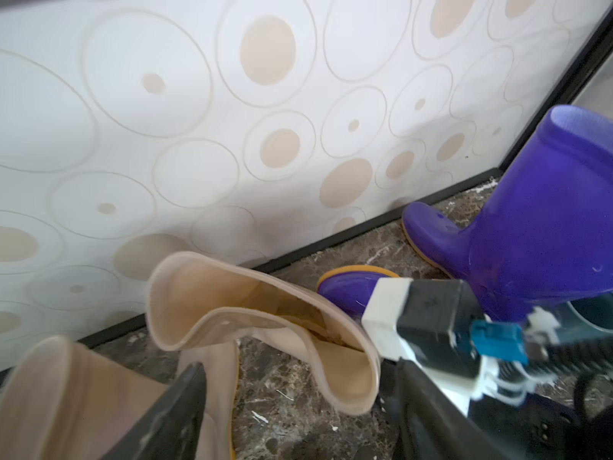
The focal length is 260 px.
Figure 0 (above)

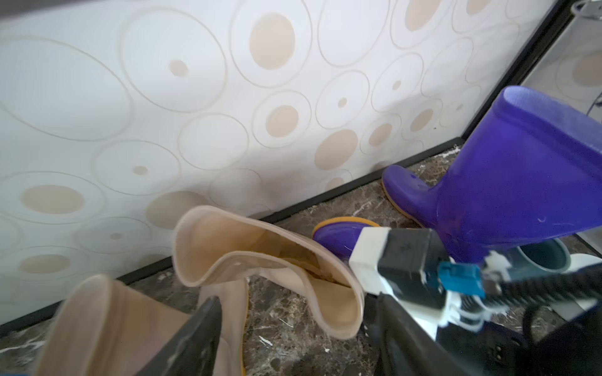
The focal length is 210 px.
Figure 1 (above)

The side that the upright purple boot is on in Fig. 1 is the right.
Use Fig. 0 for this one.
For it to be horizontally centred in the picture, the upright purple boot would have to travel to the left.
